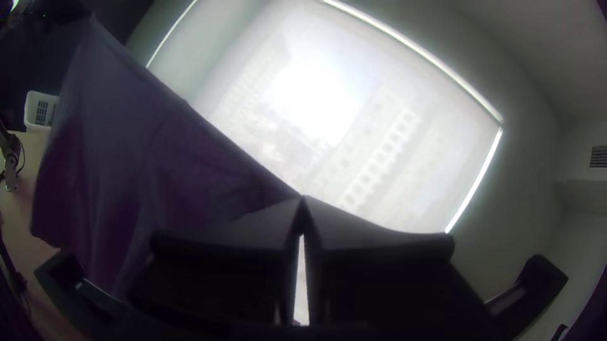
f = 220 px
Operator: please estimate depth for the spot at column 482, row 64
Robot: 74 cm
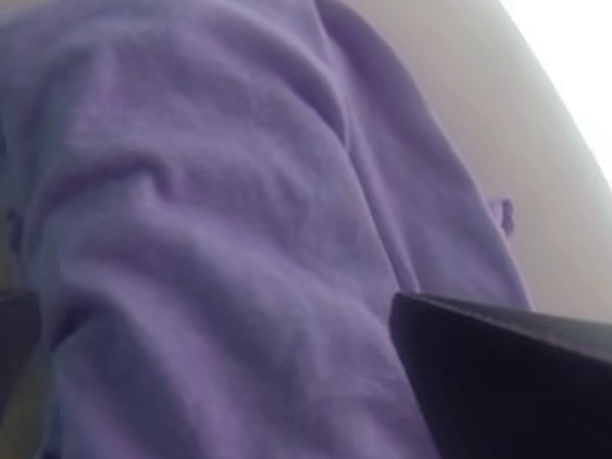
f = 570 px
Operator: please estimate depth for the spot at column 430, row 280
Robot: 21 cm
